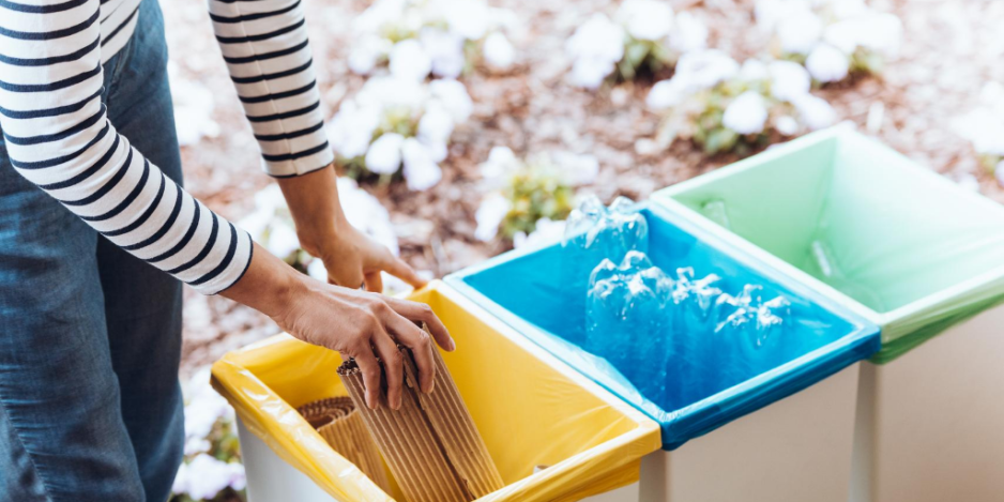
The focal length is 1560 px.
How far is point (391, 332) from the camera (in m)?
1.22
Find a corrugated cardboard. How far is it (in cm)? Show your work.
Pixel: (347, 435)
Opposite edges: (317, 401), (390, 489)
Apparent size = sqrt((390 - 317)**2 + (489 - 401)**2) = 114 px
Real size ~ 10.4 cm
Distance from the camera = focal length * real size / apparent size = 1560 * 10.4 / 114 = 142.3 cm
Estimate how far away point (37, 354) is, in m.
1.27
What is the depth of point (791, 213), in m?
1.75
